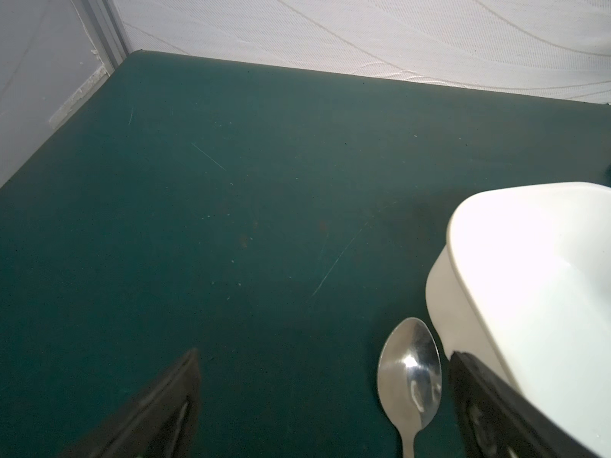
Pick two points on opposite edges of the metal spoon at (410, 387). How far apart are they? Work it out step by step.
Real span ≈ 3.5 cm
Edges: (377, 387), (441, 387)
Span in the image = 441 - 377 = 64 px
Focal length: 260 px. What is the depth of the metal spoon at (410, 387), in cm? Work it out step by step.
Depth = focal length · real span / span in the image = 260 · 3.5 / 64 = 14.2 cm
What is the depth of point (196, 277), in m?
0.171
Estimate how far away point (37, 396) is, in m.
0.126
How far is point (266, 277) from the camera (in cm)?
17.6
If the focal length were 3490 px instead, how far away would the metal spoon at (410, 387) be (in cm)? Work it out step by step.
Depth = focal length · real span / span in the image = 3490 · 3.5 / 64 = 190.9 cm
